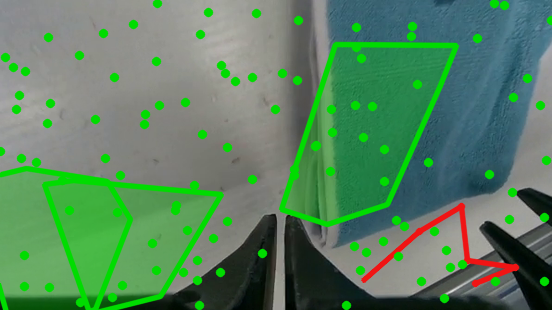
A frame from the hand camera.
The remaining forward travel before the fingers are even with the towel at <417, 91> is 4 cm.
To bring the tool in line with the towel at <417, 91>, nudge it right.
